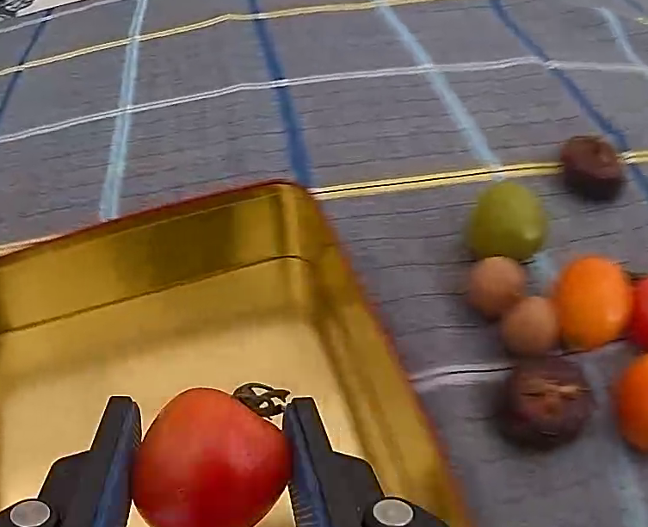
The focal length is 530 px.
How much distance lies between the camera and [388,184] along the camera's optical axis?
0.887 feet

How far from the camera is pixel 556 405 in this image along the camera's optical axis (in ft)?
0.57

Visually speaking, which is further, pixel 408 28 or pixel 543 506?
pixel 408 28

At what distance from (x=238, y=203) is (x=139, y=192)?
94 millimetres

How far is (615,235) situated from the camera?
0.822ft

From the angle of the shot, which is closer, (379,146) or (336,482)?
(336,482)

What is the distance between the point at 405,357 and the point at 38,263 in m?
0.15

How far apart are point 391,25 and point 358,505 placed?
1.251ft

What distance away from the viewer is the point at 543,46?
0.37m

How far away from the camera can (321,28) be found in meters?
0.38

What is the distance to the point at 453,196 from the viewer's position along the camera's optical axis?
0.871 ft

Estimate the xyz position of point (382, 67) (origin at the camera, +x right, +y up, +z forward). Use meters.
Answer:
(0.044, 0.132, 0.344)

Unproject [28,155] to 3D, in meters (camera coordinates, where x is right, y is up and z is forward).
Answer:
(-0.184, 0.071, 0.294)

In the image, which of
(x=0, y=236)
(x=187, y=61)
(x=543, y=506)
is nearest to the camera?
(x=543, y=506)

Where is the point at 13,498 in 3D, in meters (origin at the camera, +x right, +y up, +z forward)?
(-0.116, -0.092, 0.164)

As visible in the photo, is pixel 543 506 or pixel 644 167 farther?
pixel 644 167

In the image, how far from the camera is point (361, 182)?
27.2 cm

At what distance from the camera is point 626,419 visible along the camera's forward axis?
0.17 metres

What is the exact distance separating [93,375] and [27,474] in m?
0.05

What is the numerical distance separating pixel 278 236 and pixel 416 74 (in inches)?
7.17

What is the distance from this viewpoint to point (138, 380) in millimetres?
201

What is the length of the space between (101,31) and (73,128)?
0.498 ft

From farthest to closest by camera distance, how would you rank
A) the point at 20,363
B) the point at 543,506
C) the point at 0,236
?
the point at 0,236 → the point at 20,363 → the point at 543,506
